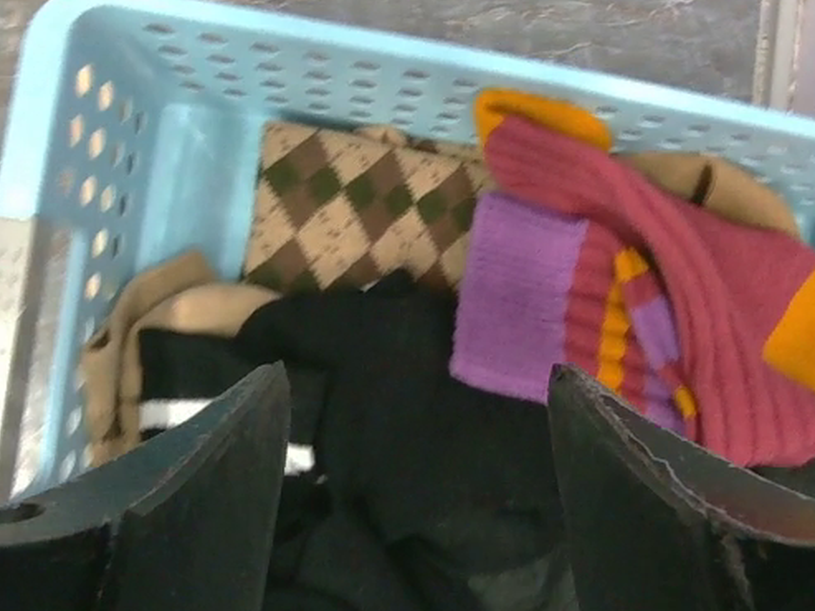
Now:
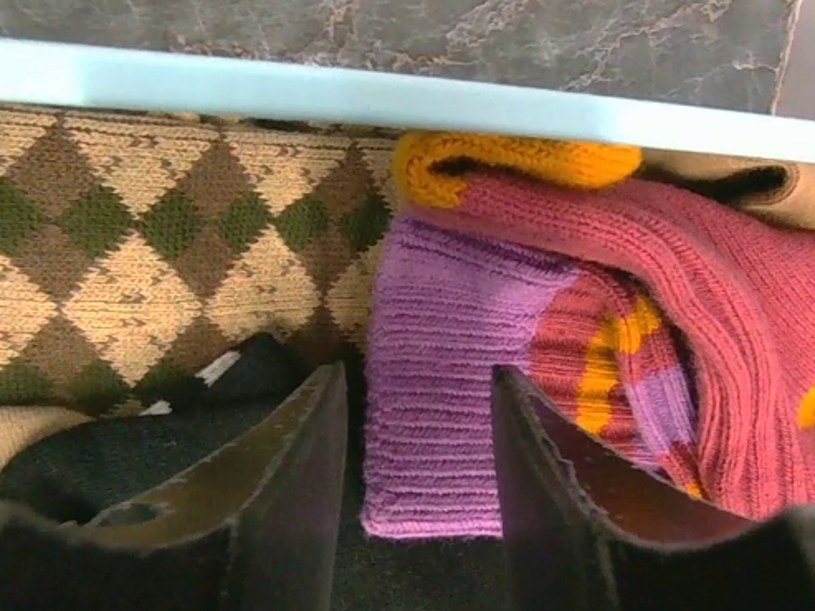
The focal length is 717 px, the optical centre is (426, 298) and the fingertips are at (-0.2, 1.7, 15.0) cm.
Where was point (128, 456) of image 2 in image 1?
[318, 316]
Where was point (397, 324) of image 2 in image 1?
[480, 263]
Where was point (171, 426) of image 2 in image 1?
[344, 300]
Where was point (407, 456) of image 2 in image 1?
[480, 334]
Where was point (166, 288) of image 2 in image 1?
[352, 229]
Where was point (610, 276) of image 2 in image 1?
[609, 228]
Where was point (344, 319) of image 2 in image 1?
[451, 273]
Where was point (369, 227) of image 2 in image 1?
[468, 216]
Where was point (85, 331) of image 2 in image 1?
[305, 249]
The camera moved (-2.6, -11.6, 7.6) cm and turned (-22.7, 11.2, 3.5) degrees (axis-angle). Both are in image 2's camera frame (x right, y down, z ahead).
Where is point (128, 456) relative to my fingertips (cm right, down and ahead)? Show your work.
Same point in image 1: (318, 316)
Lens distortion: small
Without the rotation = (318, 316) rotated by (22.7, -11.2, -3.5) degrees = (145, 24)
Shift in y = 24 - 456 = -432 px
Pixels from centre = 24 - 298 = -274 px
Depth = (focal length × move down - pixels from centre × move ahead) / shift = (717 × (-11.6) - (-274) × 7.6) / (-432) = (-8317.2 - (-2082.4)) / (-432) = -6234.8 / (-432) = 14.4 cm
Right of the camera = (x - centre x) × depth / focal length = (128 - 426) × 14.4 / 717 = -6.0 cm
Down from the camera = (y - centre y) × depth / focal length = (456 - 298) × 14.4 / 717 = 3.2 cm
Offset = (right, down, depth) - fingertips = (-6.0, 3.2, 14.4) - (-0.2, 1.7, 15.0) = (-5.8, 1.5, -0.6) cm
If I closed now, would that point be between the fingertips? no
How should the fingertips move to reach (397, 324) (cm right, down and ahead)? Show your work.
Same point in image 1: (480, 263)
Lens distortion: small
Without the rotation = (480, 263) rotated by (22.7, -11.2, -3.5) degrees = (324, -45)
Shift in y = -45 - 324 = -369 px
Pixels from centre = -45 - 298 = -343 px
Depth = (focal length × move down - pixels from centre × move ahead) / shift = (717 × (-11.6) - (-343) × 7.6) / (-369) = (-8317.2 - (-2606.8)) / (-369) = -5710.4 / (-369) = 15.5 cm
Right of the camera = (x - centre x) × depth / focal length = (397 - 426) × 15.5 / 717 = -0.6 cm
Down from the camera = (y - centre y) × depth / focal length = (324 - 298) × 15.5 / 717 = 0.6 cm
Offset = (right, down, depth) - fingertips = (-0.6, 0.6, 15.5) - (-0.2, 1.7, 15.0) = (-0.4, -1.1, 0.5) cm
If I closed now, would that point be between the fingertips? maybe
